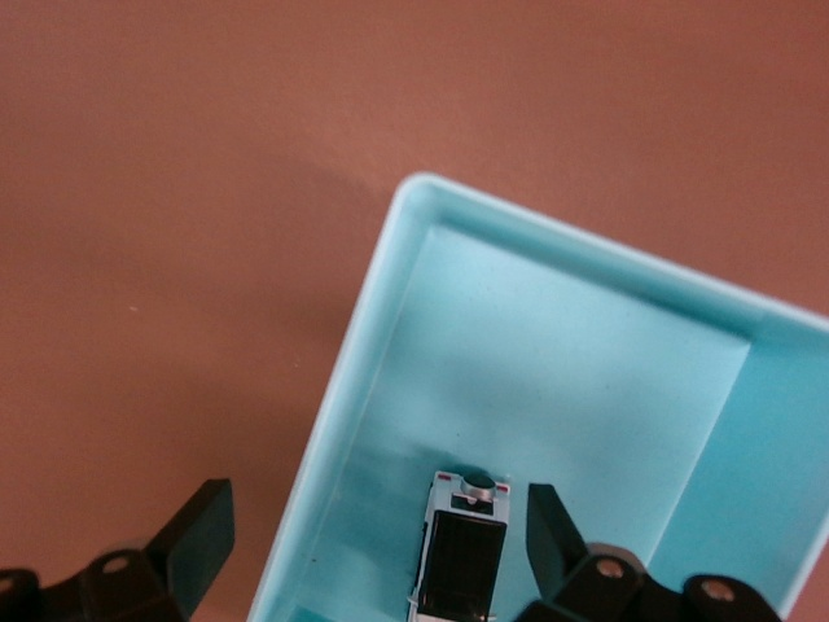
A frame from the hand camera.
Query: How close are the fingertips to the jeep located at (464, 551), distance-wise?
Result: 0.154 metres
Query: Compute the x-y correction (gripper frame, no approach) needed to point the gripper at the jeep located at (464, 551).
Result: right: 0.039 metres and down: 0.093 metres
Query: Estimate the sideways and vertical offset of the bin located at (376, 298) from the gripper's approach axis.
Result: left: 0.009 metres and up: 0.056 metres
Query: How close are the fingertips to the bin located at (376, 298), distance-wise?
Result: 0.109 metres
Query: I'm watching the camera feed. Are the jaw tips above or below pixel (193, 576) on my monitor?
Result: above
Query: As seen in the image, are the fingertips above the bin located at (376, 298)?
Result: no
